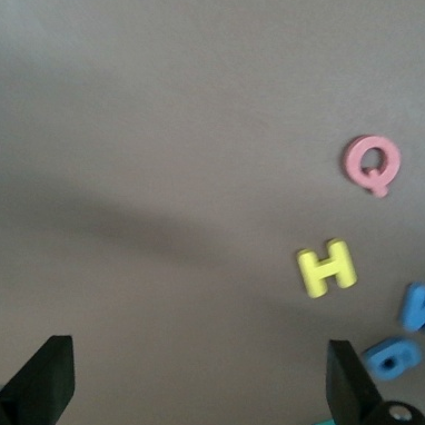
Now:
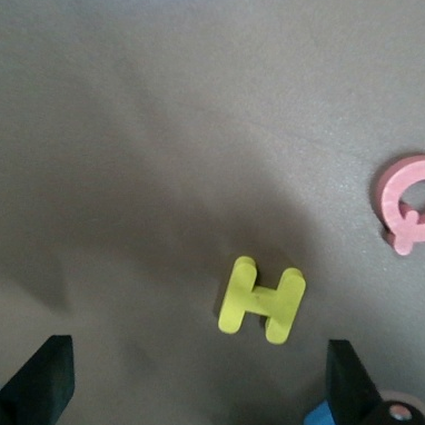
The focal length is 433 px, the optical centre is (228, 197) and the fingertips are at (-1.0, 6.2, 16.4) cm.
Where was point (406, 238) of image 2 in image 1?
[379, 186]
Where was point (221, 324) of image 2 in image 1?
[312, 294]
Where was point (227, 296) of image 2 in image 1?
[305, 277]
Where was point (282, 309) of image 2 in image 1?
[341, 265]
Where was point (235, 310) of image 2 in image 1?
[315, 282]
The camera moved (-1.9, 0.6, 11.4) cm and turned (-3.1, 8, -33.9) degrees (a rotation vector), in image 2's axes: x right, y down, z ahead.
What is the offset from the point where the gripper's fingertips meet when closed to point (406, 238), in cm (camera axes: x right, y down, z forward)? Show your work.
Match in image 1: (379, 186)
Lens distortion: small
With the camera's turn undone = (379, 186) rotated by (3.1, -8, 33.9) degrees = (305, 231)
Disparity in x = 305 − 406 = -101 px
Pixels from centre = 305 − 228 = 77 px
Depth = (focal length × move right − pixels from centre × move ahead) ÷ disparity = (433 × (-1.9) − 77 × 11.4) ÷ (-101) = (-822.7 − 877.8) ÷ (-101) = -1700.5 ÷ (-101) = 16.8 cm
Right of the camera = (x − centre x) × depth ÷ focal length = (406 − 228) × 16.8 ÷ 433 = 6.9 cm
Down from the camera = (y − centre y) × depth ÷ focal length = (238 − 197) × 16.8 ÷ 433 = 1.6 cm
From the fingertips = (right, down, depth) − fingertips = (6.9, 1.6, 16.8) − (-1.0, 6.2, 16.4) = (7.9, -4.6, 0.4) cm
Between the fingers? no
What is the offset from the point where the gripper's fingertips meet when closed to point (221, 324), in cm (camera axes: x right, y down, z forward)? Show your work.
Match in image 1: (312, 294)
Lens distortion: small
With the camera's turn undone = (312, 294) rotated by (3.1, -8, 33.9) degrees = (193, 283)
Disparity in y = 283 − 324 = -41 px
Pixels from centre = 283 − 197 = 86 px
Depth = (focal length × move down − pixels from centre × move ahead) ÷ disparity = (433 × 0.6 − 86 × 11.4) ÷ (-41) = (259.8 − 980.4) ÷ (-41) = -720.6 ÷ (-41) = 17.6 cm
Right of the camera = (x − centre x) × depth ÷ focal length = (221 − 228) × 17.6 ÷ 433 = -0.3 cm
Down from the camera = (y − centre y) × depth ÷ focal length = (324 − 197) × 17.6 ÷ 433 = 5.2 cm
From the fingertips = (right, down, depth) − fingertips = (-0.3, 5.2, 17.6) − (-1.0, 6.2, 16.4) = (0.7, -1.0, 1.2) cm
Between the fingers? maybe
